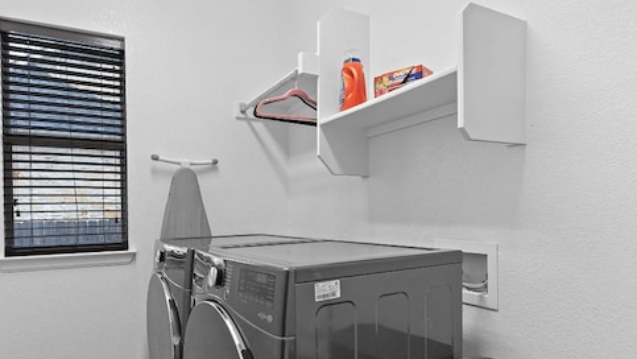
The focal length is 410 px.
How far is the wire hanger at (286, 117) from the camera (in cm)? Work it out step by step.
Edges: (252, 110), (316, 119)
True span ≈ 32.6 cm
Span in pixels = √((316 − 252)² + (119 − 110)²) = 65 px
Distance = focal length × true span ÷ span in pixels = 410 × 32.6 ÷ 65 = 205.6 cm
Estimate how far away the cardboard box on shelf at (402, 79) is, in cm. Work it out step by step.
Edges: (373, 92), (431, 70)
True span ≈ 20.6 cm
Span in pixels = √((431 − 373)² + (92 − 70)²) = 62 px
Distance = focal length × true span ÷ span in pixels = 410 × 20.6 ÷ 62 = 136.2 cm
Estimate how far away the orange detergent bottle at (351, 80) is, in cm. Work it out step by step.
Edges: (353, 50), (353, 107)
True span ≈ 22.0 cm
Span in pixels = 107 − 50 = 57 px
Distance = focal length × true span ÷ span in pixels = 410 × 22.0 ÷ 57 = 158.2 cm
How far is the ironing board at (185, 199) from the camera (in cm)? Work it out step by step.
Edges: (184, 166), (184, 238)
True span ≈ 38.3 cm
Span in pixels = 238 − 166 = 72 px
Distance = focal length × true span ÷ span in pixels = 410 × 38.3 ÷ 72 = 218.1 cm
